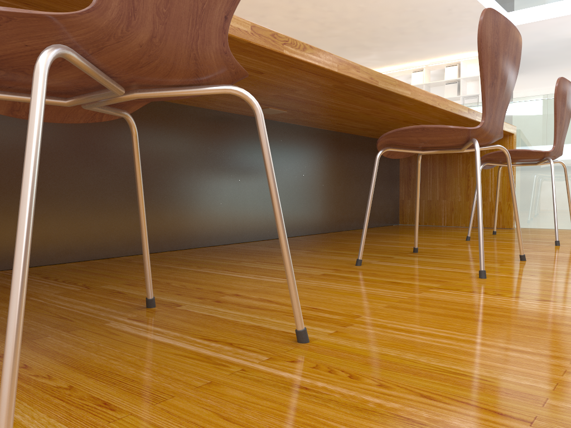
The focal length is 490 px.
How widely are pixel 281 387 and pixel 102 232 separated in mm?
1253

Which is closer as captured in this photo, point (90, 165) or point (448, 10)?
point (90, 165)

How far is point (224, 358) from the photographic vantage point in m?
0.65

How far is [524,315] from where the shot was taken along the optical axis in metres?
0.87

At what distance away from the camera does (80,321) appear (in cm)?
84

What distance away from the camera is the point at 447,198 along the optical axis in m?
3.16

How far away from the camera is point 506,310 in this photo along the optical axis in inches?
35.6

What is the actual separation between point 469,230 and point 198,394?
6.35 ft

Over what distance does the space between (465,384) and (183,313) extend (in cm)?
51

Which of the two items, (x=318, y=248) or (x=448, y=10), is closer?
(x=318, y=248)

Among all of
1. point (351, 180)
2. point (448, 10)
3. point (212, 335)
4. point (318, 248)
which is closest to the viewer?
point (212, 335)

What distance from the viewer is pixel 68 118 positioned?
794 millimetres

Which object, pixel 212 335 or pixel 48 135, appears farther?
pixel 48 135

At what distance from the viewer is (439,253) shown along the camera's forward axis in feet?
5.80

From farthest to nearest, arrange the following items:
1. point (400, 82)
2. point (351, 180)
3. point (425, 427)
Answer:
1. point (351, 180)
2. point (400, 82)
3. point (425, 427)

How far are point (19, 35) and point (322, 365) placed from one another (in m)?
0.50

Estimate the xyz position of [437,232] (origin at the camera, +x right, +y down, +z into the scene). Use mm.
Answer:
(826, 102, 2688)

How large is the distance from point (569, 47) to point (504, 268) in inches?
355

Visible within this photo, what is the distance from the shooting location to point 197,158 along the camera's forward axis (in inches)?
76.9

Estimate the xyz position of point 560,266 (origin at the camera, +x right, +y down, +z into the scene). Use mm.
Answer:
(800, 153, 1437)

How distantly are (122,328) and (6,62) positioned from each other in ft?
1.43

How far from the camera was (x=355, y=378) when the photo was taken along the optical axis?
1.89ft

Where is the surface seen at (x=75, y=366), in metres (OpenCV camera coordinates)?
(-0.26, 0.19, 0.62)
